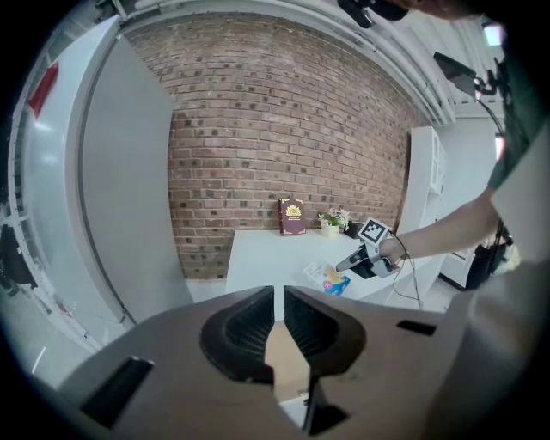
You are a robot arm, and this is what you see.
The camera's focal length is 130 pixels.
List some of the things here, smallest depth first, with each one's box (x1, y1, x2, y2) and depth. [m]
colorful book: [303, 263, 351, 296], 0.362 m
maroon book: [278, 199, 306, 235], 0.785 m
potted white flower: [319, 209, 351, 237], 0.787 m
black box: [344, 222, 364, 239], 0.803 m

